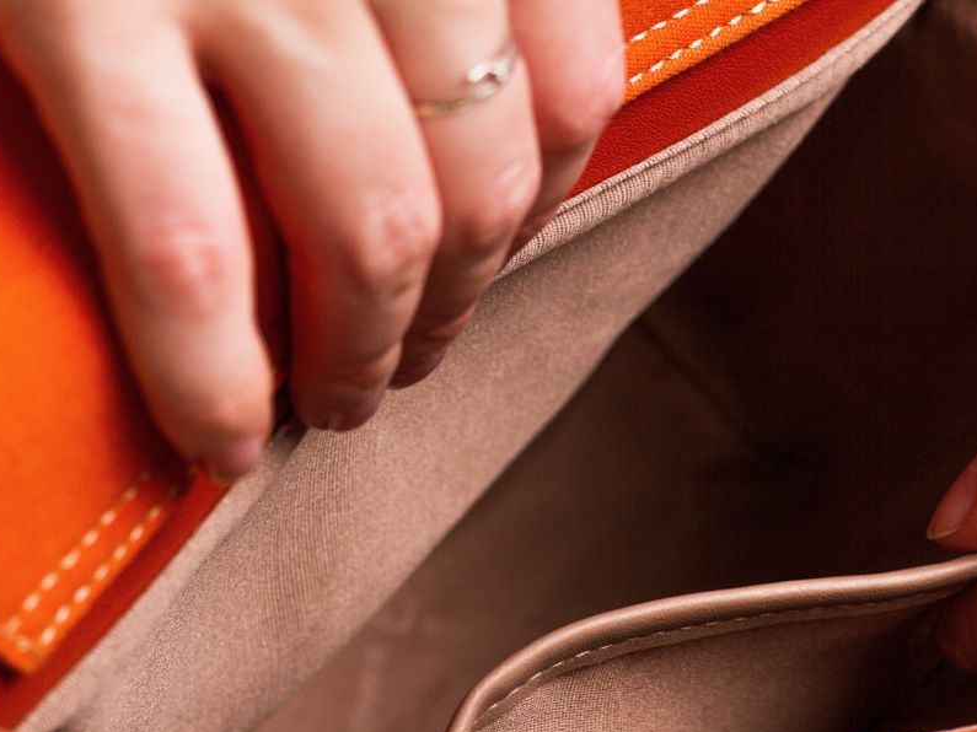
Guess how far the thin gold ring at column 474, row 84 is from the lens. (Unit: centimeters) 26.1 cm
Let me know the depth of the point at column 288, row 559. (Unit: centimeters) 34.8 cm
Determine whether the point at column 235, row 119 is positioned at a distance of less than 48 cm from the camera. yes
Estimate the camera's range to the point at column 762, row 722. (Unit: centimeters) 37.5 cm
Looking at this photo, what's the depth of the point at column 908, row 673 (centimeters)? 38.7 cm
